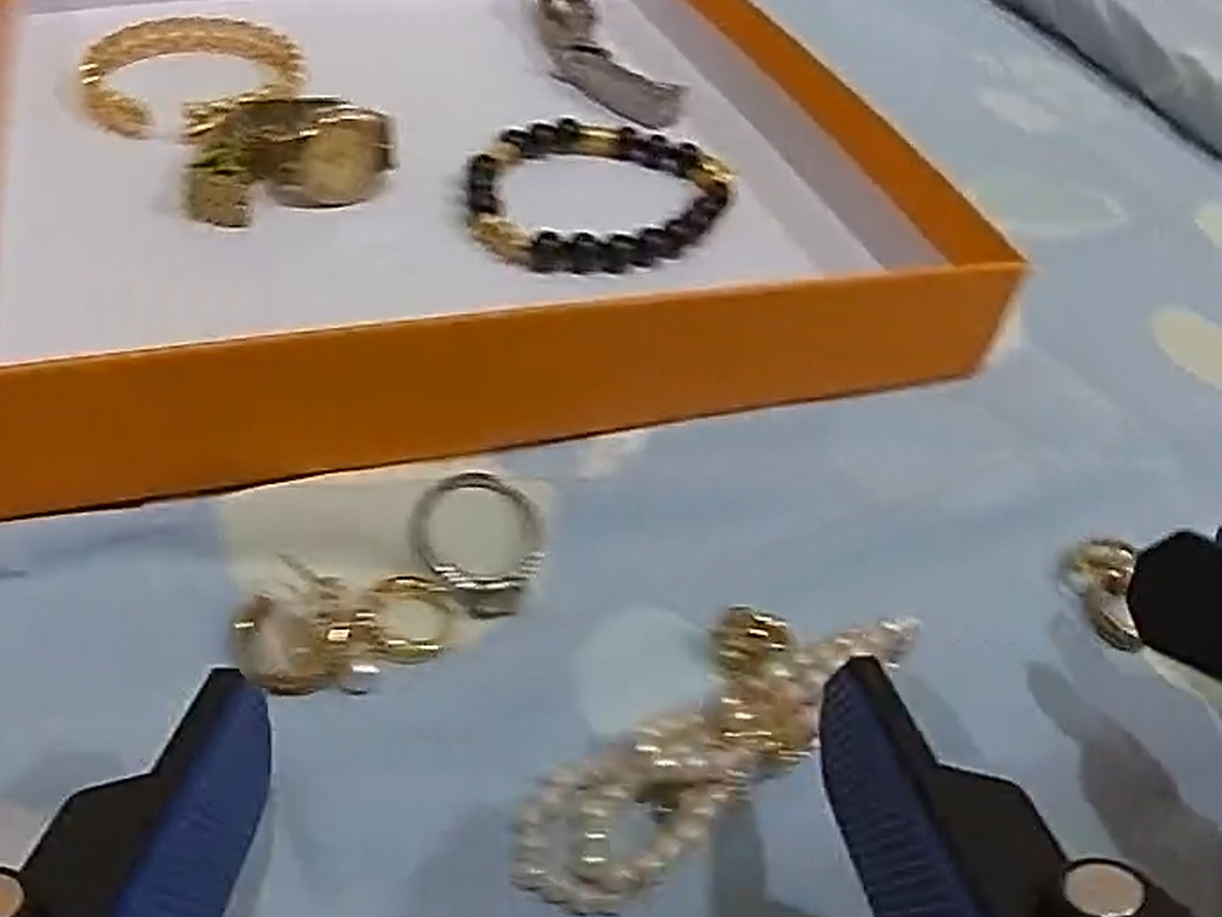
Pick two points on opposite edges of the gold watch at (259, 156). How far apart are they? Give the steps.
Actual size ~ 4.7 cm
Opposite edges: (185, 170), (393, 132)
Size in pixels = sqrt((393 - 185)**2 + (170 - 132)**2) = 211 px
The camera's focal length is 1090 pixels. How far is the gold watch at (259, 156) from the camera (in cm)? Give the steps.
Depth = focal length * actual size / size in pixels = 1090 * 4.7 / 211 = 24.3 cm
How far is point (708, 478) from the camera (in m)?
0.20
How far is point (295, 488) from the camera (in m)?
0.18
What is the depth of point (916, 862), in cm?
8.7
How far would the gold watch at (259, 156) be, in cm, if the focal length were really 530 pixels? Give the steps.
Depth = focal length * actual size / size in pixels = 530 * 4.7 / 211 = 11.8 cm
